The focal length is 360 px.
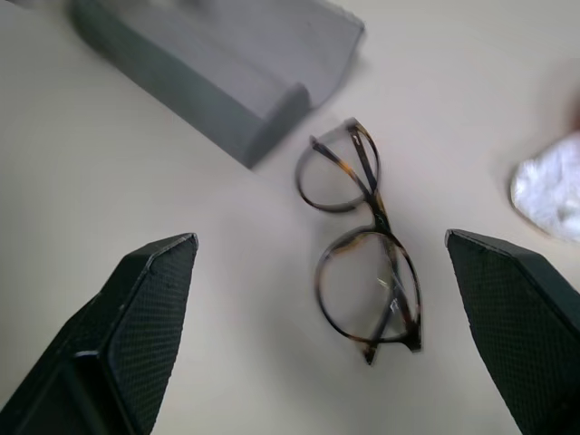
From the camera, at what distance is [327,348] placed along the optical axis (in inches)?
6.67

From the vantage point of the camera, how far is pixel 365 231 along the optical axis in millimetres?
201

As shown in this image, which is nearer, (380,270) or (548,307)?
(548,307)

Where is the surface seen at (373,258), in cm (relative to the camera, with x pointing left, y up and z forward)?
(-4.7, -2.2, 19.3)

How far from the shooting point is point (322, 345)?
17.0 cm

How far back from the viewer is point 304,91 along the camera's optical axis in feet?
0.69

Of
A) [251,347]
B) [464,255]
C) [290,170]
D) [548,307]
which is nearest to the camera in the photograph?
[548,307]

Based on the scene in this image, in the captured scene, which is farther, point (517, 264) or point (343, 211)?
point (343, 211)

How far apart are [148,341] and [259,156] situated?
0.517 ft

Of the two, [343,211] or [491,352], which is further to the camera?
[343,211]

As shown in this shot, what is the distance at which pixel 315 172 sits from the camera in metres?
0.22

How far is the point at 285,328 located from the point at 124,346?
118 mm

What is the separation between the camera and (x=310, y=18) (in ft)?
0.83

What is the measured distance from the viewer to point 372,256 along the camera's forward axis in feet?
0.64

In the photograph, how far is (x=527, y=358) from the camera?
0.07 metres

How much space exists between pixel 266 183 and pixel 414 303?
10.3cm

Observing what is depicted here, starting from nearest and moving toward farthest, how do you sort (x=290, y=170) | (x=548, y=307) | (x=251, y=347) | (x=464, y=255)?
(x=548, y=307) < (x=464, y=255) < (x=251, y=347) < (x=290, y=170)

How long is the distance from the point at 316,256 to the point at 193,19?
210mm

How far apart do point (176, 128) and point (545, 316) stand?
0.21m

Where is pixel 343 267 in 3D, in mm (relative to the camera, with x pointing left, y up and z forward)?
(-30, -26, 190)

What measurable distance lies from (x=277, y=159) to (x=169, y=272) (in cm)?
14.8

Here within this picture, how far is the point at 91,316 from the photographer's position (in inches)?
2.40

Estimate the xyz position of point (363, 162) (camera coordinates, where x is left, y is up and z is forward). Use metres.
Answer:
(-0.048, 0.034, 0.223)
